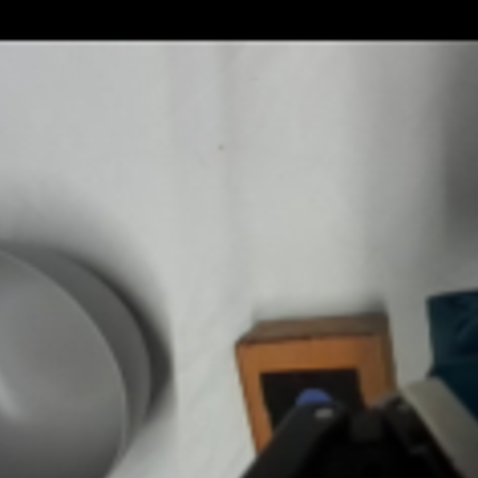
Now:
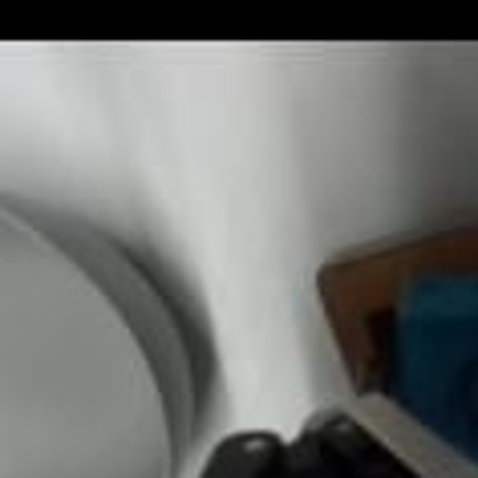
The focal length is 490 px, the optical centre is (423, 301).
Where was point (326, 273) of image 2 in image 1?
[241, 343]
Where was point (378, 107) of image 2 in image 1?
[301, 241]
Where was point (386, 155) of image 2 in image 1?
[301, 270]
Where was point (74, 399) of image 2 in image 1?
[73, 377]
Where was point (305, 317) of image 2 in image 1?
[234, 357]
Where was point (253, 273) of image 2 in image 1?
[205, 323]
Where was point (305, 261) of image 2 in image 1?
[240, 323]
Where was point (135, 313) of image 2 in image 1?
[122, 348]
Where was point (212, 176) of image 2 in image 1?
[189, 259]
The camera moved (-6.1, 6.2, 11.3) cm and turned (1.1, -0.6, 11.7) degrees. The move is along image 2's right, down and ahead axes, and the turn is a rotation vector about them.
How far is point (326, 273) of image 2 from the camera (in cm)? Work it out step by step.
In image 1: (241, 343)
Lens distortion: small
Corrected for the turn = (241, 343) rotated by (-1.1, 0.6, -11.7) degrees = (260, 388)
Disparity in y = 388 - 273 = 115 px
Pixels from centre = 388 - 301 = 87 px
Depth = (focal length * move down - pixels from centre * move ahead) / disparity = (490 * 6.2 - 87 * 11.3) / 115 = (3038 - 983.1) / 115 = 2054.9 / 115 = 17.9 cm
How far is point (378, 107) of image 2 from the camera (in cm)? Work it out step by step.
In image 1: (301, 241)
Lens distortion: small
Corrected for the turn = (301, 241) rotated by (-1.1, 0.6, -11.7) degrees = (298, 276)
Disparity in y = 276 - 107 = 169 px
Pixels from centre = 276 - 301 = -25 px
Depth = (focal length * move down - pixels from centre * move ahead) / disparity = (490 * 6.2 - (-25) * 11.3) / 169 = (3038 - (-282.5)) / 169 = 3320.5 / 169 = 19.6 cm
